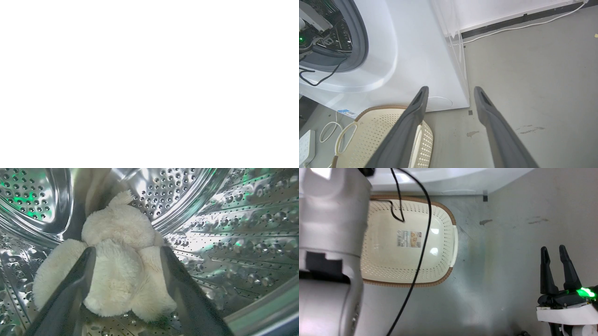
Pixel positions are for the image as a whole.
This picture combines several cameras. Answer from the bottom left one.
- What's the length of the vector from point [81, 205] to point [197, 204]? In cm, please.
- 24.1 cm
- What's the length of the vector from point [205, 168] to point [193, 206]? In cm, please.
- 7.8 cm
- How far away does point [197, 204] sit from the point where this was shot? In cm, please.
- 34.3 cm
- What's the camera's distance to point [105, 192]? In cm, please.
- 33.1 cm
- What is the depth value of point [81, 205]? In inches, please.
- 12.4 in
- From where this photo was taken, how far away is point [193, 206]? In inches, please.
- 13.6 in
